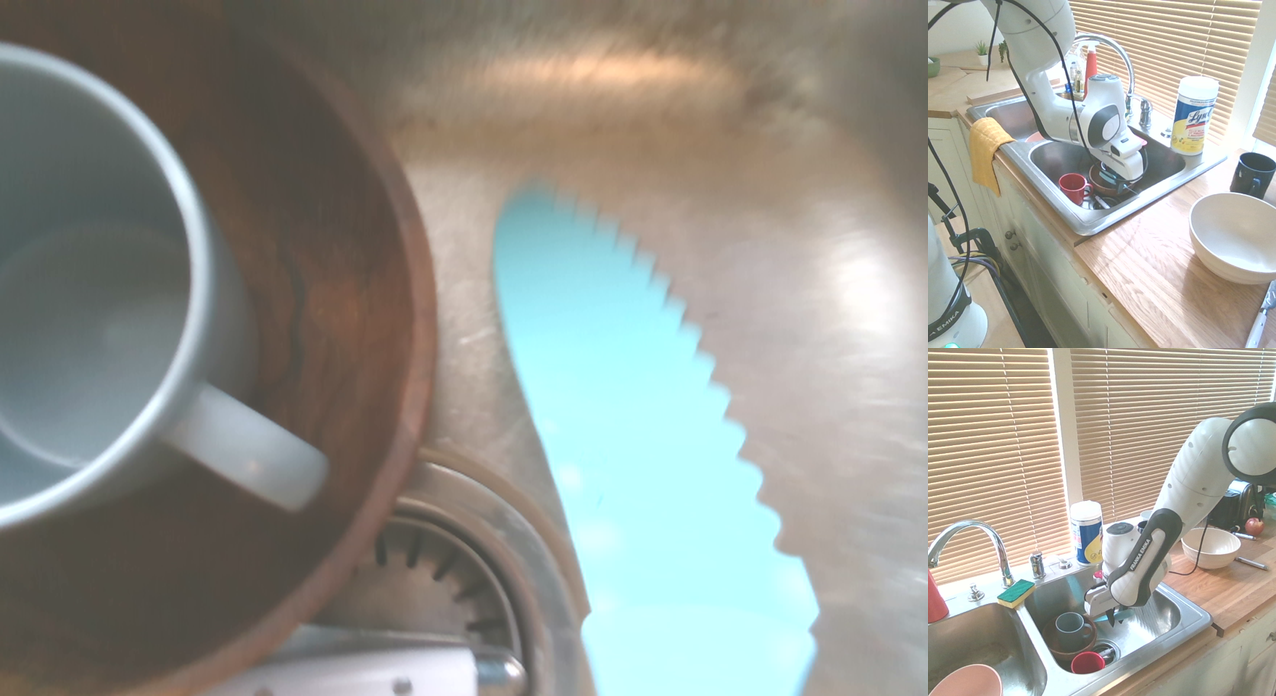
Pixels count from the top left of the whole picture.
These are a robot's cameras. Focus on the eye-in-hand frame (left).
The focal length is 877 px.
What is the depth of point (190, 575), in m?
0.234
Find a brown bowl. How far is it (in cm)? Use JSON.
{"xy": [341, 278], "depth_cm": 23.5}
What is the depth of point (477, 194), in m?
0.264
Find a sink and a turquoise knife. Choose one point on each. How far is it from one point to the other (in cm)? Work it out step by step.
Sink: at (812, 217), depth ≈ 26.7 cm
Turquoise knife: at (653, 480), depth ≈ 25.3 cm
Gap in the image plane ≈ 9.2 cm
Depth gap = 26.7 − 25.3 = 1.4 cm
Distance = √(gap in the image plane² + depth gap²) = √(9.2² + 1.4²) = 9.3 cm
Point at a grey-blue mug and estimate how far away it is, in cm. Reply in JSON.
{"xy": [86, 317], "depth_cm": 23.5}
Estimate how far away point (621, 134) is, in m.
0.268
